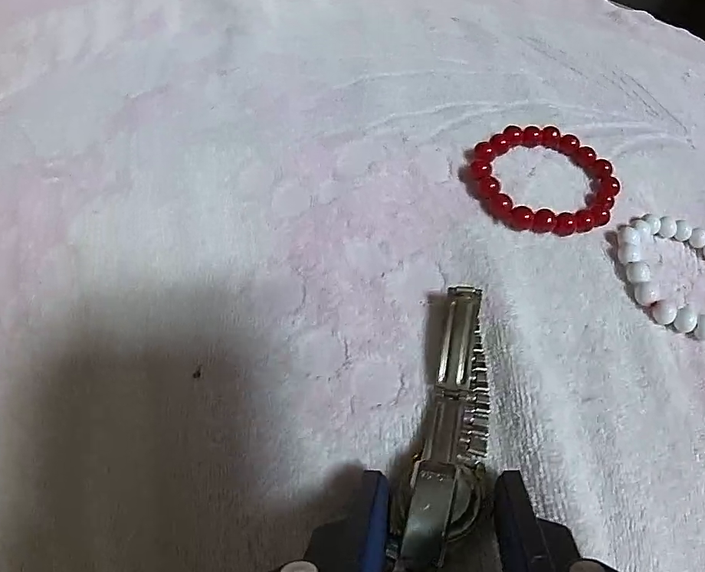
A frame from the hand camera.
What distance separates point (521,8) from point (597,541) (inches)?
about 16.7 in
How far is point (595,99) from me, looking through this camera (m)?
about 0.246 m
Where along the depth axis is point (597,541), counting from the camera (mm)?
about 104 mm
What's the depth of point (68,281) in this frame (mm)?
about 165 mm
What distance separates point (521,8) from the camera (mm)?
about 358 mm
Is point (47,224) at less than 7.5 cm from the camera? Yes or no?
no
